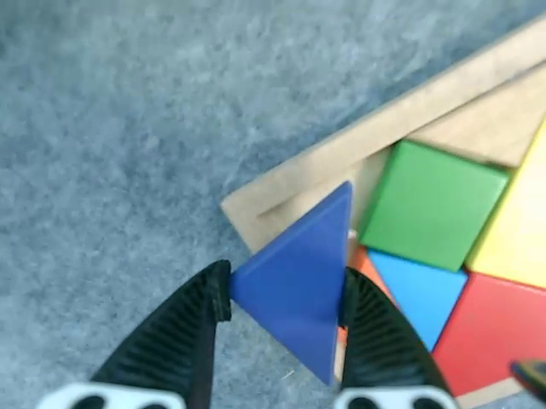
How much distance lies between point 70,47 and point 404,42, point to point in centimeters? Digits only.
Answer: 10.3
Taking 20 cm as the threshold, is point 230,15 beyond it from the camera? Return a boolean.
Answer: False
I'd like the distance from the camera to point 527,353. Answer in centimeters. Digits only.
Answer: 13.7
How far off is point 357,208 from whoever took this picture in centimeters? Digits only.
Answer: 13.1
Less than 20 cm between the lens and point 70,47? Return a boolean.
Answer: True
